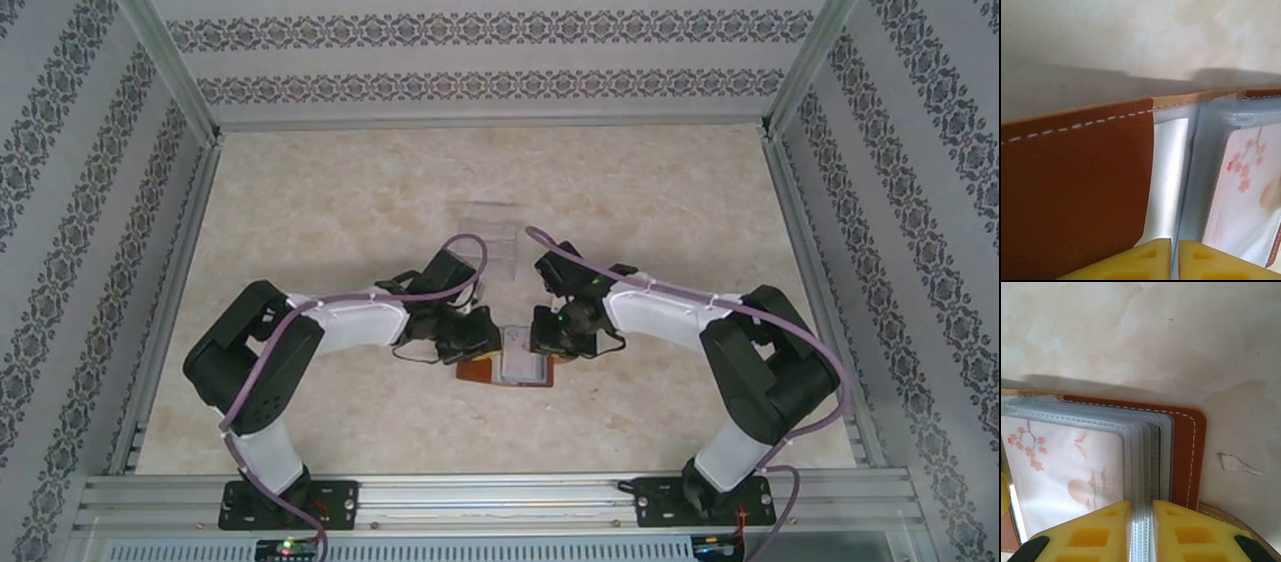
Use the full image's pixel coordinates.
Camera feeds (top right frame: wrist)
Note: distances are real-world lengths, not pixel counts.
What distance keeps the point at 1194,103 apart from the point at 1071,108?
0.111 ft

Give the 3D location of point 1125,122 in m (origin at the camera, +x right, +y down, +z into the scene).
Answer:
(-0.003, -0.004, 0.071)

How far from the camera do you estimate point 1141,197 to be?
81mm

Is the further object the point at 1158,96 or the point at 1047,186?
the point at 1158,96

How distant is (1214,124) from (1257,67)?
3.6 cm

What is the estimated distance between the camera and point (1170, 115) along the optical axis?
3.17 inches

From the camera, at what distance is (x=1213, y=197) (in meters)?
0.087

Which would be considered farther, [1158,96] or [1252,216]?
[1252,216]

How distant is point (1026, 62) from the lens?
0.063m

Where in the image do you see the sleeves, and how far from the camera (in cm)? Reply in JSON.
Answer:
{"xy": [1170, 164], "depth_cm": 8.6}

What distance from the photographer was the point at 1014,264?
0.064 metres

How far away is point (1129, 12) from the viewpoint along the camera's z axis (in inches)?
2.77

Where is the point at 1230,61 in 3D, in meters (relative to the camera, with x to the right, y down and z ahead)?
(0.029, -0.025, 0.094)

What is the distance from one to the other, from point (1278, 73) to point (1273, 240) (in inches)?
3.26

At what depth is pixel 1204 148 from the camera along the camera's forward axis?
8.6 cm

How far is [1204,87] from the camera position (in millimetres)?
92

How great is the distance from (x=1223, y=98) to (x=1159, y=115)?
2.6 centimetres

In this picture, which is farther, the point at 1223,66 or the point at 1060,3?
the point at 1223,66
